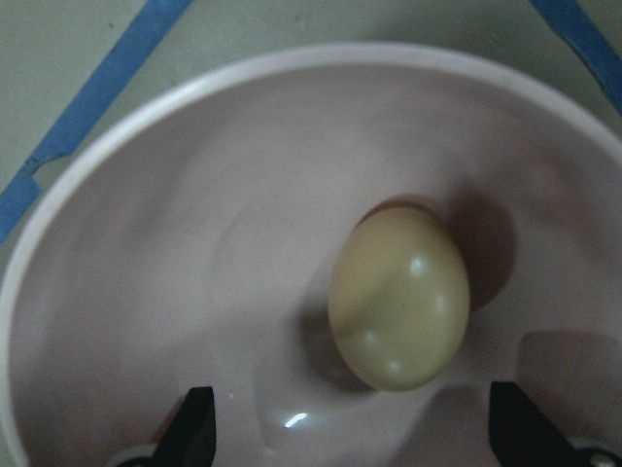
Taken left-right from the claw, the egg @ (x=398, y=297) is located 12 mm to the right.
